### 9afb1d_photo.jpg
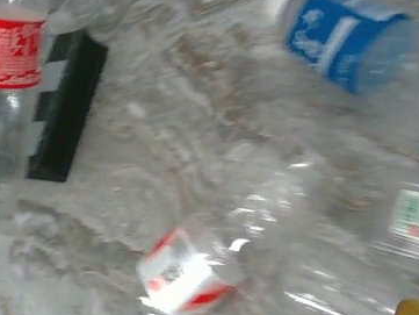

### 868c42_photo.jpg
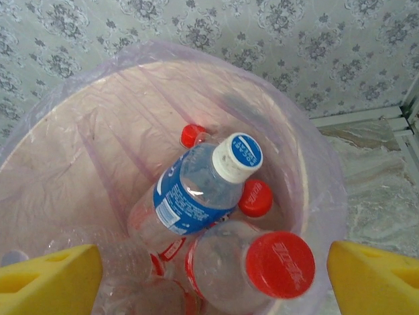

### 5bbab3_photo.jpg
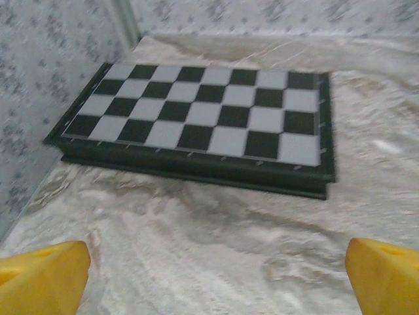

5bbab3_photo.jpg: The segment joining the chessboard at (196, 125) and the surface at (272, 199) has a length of 128 mm.
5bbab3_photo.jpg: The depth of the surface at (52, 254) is 78 mm.
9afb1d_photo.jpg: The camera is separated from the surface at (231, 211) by 387 mm.
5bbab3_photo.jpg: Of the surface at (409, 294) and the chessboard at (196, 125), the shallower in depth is the surface at (409, 294).
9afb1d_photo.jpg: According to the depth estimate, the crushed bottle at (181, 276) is 316 mm from the camera.
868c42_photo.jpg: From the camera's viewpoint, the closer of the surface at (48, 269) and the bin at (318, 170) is the surface at (48, 269).
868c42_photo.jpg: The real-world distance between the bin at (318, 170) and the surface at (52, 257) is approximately 145 mm.
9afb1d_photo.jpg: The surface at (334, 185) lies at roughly 352 mm from the camera.
